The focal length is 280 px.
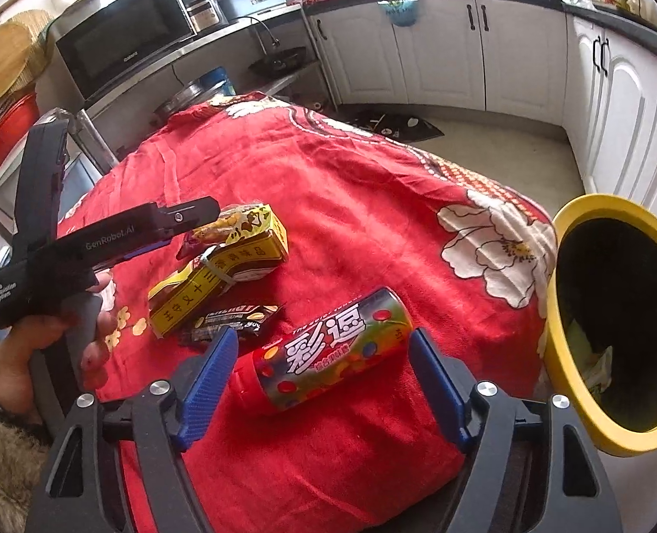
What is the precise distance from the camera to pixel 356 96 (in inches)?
54.20

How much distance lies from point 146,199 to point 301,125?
0.795 feet

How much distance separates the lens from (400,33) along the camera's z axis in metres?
0.94

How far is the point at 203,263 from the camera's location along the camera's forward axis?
17.2 centimetres

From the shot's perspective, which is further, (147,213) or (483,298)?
(483,298)

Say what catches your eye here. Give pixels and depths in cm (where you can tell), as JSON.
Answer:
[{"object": "colourful candy tube", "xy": [330, 352], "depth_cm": 12.0}, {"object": "dark wrapper", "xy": [230, 320]}, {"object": "yellow packet", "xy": [230, 265], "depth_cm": 17.5}, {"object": "yellow bin", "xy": [555, 333], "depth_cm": 15.1}]

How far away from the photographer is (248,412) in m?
0.12

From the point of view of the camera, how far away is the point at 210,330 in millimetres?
162

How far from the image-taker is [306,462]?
112 millimetres

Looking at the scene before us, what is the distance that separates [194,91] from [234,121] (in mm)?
748

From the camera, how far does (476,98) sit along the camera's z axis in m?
1.05

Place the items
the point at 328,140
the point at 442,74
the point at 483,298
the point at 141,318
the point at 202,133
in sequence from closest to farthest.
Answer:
the point at 483,298
the point at 141,318
the point at 328,140
the point at 202,133
the point at 442,74

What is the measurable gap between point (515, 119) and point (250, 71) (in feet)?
4.73

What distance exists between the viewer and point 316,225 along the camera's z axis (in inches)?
7.86

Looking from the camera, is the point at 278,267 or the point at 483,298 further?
the point at 278,267

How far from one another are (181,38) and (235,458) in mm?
1005

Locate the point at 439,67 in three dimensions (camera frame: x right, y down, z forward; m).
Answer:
(0.529, -0.934, 1.004)

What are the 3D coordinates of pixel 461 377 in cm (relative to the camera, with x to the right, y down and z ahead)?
(4.3, 3.6, 7.9)
